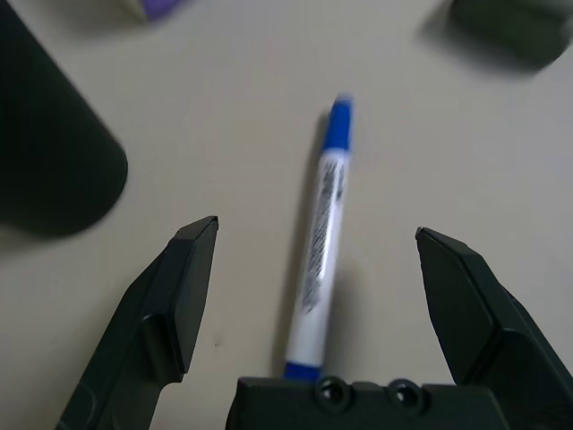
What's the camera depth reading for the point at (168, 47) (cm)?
20.4 centimeters.
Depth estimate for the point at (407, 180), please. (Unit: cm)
16.9 centimeters.
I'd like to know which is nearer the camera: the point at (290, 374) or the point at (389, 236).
The point at (290, 374).
